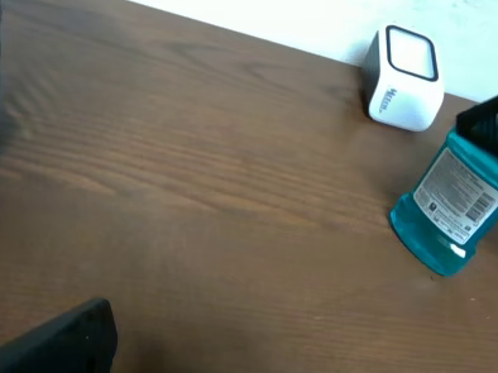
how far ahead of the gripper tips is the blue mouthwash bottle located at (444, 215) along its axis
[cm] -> 21.2 cm
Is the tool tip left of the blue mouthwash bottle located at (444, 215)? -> yes
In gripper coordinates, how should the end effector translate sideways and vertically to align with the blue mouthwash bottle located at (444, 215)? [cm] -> 11.0 cm right and 9.9 cm down
